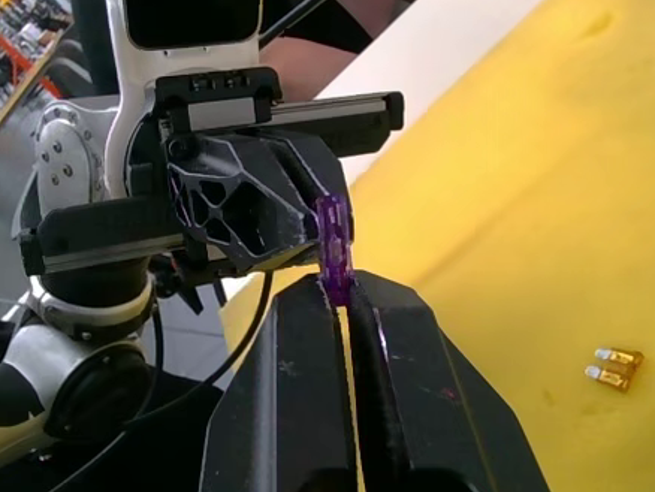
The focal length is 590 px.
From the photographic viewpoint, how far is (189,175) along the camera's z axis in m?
0.137

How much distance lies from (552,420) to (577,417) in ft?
0.035

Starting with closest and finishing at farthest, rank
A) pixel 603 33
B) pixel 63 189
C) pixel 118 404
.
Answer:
pixel 63 189
pixel 118 404
pixel 603 33

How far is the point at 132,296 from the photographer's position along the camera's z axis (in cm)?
30.5

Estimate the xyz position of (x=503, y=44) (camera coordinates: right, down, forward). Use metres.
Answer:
(0.142, -0.163, 0.482)

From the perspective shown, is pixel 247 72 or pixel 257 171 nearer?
pixel 257 171

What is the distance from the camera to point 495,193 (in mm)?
378

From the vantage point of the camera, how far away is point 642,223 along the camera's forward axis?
0.970ft

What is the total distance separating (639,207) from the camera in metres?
0.303

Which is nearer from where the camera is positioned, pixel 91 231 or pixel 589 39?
pixel 91 231

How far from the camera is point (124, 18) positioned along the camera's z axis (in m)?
0.162

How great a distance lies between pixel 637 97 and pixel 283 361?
0.352 meters

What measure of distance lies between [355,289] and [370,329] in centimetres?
1.4

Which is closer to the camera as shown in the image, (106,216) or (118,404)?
(106,216)

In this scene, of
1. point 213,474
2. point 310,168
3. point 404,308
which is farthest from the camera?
point 310,168

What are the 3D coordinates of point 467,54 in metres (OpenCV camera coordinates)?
(0.123, -0.170, 0.526)

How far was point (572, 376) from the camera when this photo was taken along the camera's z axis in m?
0.269

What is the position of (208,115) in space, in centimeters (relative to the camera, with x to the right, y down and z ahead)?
(-3.4, -3.7, 16.5)

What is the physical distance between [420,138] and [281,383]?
0.429m

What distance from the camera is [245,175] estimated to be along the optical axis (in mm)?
111

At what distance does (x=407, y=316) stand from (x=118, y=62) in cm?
13.5

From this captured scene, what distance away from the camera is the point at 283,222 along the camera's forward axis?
10.4 cm

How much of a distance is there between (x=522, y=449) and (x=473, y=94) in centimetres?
43.5
